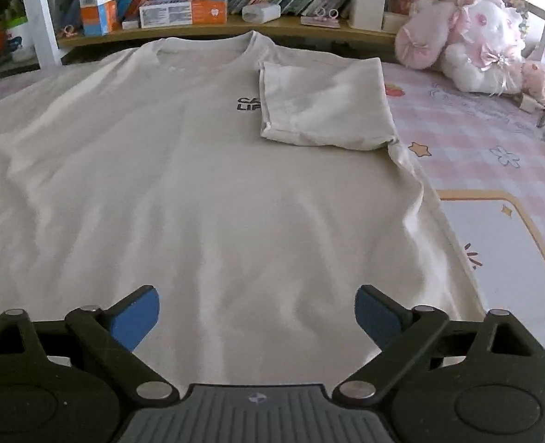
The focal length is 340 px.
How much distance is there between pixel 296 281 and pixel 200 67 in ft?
1.146

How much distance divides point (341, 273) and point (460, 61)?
40.0cm

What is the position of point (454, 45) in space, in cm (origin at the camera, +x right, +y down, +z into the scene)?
(27.6, -25.9, 42.0)

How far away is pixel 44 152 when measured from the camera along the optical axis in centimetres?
30.2

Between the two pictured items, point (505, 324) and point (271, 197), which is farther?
point (271, 197)

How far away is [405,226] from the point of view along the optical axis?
23.5 centimetres

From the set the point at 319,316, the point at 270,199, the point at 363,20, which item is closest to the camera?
the point at 319,316

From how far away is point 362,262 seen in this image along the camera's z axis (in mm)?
230

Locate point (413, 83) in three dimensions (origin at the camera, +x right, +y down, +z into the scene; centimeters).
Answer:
(20.9, -20.1, 45.2)

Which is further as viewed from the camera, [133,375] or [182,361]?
[182,361]

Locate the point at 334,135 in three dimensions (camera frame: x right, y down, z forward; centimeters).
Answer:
(5.8, -8.0, 31.5)

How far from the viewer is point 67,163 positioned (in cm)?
28.9

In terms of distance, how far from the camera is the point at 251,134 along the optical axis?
329 millimetres

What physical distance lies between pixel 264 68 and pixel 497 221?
1.036ft

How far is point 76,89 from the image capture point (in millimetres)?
381

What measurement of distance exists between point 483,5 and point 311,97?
1.113 feet

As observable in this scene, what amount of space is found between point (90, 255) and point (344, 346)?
18.0cm

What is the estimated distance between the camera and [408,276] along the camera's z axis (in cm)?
21.0

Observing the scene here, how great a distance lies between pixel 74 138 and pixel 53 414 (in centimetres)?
34.7

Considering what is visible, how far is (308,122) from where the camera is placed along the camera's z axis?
33.1 centimetres

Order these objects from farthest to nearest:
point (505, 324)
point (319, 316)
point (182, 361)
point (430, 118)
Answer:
point (430, 118) > point (319, 316) > point (182, 361) > point (505, 324)

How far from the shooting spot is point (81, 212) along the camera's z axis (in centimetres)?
24.9

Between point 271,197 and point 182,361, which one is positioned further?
point 271,197
